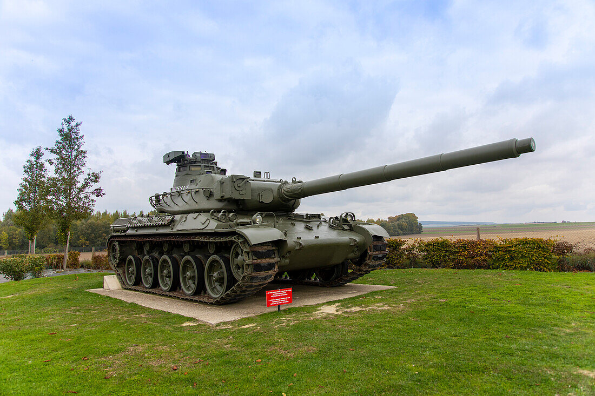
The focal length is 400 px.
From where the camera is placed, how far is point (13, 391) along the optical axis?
455 centimetres

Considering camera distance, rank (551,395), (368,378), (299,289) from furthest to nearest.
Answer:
(299,289) > (368,378) > (551,395)

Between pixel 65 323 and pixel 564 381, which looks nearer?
pixel 564 381

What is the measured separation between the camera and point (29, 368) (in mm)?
5324

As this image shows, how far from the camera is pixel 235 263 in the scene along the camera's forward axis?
927 centimetres

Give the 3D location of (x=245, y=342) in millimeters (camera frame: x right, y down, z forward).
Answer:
(-824, 2311, 6363)

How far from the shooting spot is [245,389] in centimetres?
449

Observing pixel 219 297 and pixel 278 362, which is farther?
pixel 219 297

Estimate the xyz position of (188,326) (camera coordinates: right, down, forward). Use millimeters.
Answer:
(-2125, 2510, 7781)

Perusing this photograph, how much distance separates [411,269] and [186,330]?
11122 millimetres

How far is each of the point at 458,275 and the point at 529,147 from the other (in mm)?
8413

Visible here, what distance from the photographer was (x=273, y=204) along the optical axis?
11375 millimetres

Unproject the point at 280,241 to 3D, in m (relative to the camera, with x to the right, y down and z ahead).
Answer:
(-0.40, 1.02, 9.40)

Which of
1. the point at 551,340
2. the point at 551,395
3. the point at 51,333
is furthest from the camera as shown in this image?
the point at 51,333

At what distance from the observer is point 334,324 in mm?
7320

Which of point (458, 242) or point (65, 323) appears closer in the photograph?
point (65, 323)

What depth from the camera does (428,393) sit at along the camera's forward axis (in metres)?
4.06

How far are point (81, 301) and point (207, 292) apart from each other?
12.3 feet

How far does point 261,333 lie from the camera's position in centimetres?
693

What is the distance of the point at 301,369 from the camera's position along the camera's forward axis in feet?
16.5

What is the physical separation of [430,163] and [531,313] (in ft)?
10.7

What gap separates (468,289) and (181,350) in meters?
7.35

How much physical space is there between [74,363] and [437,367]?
4.85 m
